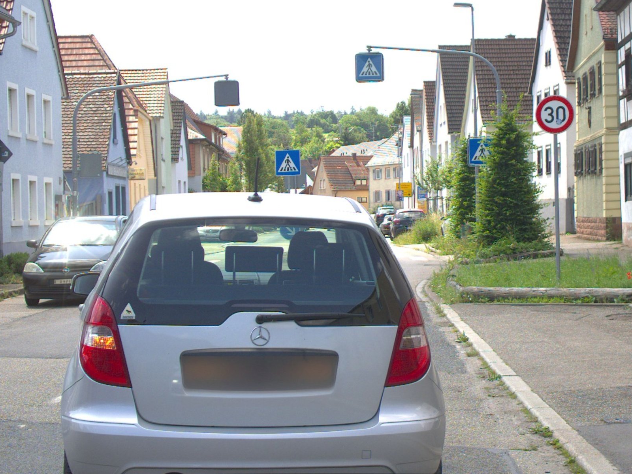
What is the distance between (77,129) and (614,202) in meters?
20.2

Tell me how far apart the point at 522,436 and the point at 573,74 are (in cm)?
4824

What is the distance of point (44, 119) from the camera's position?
4052 cm

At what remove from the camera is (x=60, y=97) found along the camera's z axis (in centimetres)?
4205

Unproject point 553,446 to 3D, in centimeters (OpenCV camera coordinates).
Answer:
(155, 136, 886)

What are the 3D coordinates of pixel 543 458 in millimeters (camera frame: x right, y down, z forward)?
(1405, 1361, 8360)

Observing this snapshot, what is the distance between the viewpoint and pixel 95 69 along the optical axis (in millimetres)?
53063

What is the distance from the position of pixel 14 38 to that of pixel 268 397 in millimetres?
31386

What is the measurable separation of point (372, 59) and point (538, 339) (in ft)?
82.1

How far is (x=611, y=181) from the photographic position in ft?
147

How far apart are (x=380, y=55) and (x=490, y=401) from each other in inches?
1150

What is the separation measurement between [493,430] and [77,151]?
139ft

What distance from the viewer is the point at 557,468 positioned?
813cm

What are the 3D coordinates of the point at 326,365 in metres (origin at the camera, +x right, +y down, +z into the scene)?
(0.05, 0.56, 5.88)

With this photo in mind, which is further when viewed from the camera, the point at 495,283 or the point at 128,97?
the point at 128,97

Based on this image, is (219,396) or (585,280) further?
(585,280)

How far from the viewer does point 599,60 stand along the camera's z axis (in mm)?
47712

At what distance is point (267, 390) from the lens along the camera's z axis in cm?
583

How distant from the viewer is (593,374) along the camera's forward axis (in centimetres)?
1193

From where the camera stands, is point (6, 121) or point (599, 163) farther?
point (599, 163)

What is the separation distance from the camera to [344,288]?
6.06 meters

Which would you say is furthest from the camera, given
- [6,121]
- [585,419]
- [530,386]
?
[6,121]

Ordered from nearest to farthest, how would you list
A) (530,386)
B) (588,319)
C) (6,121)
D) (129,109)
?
(530,386), (588,319), (6,121), (129,109)
